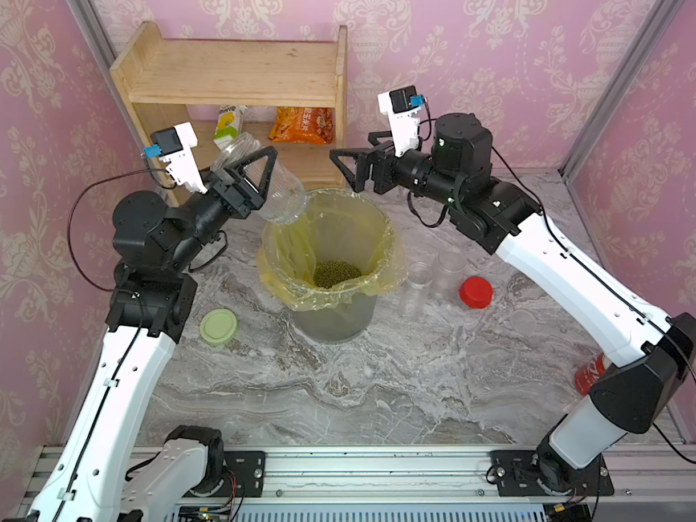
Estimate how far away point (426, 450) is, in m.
0.787
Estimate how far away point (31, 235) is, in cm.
75.8
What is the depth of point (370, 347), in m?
0.906
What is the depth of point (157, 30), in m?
0.863
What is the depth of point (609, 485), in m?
0.737
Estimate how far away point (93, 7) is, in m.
0.886
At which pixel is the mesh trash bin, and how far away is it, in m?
(345, 320), 0.821 m
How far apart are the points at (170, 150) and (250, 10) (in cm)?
51.9
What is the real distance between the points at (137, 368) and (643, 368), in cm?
50.8
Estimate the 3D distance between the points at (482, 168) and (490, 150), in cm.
2.3
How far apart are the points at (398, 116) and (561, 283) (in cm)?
29.5
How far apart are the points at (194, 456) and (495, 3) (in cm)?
99.5
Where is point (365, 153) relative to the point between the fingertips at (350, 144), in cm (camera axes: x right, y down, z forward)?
1.8, 2.8, -10.1
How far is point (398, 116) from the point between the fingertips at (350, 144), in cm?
11.3
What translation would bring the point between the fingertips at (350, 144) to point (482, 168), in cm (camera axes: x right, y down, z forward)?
16.1, 5.3, -15.2
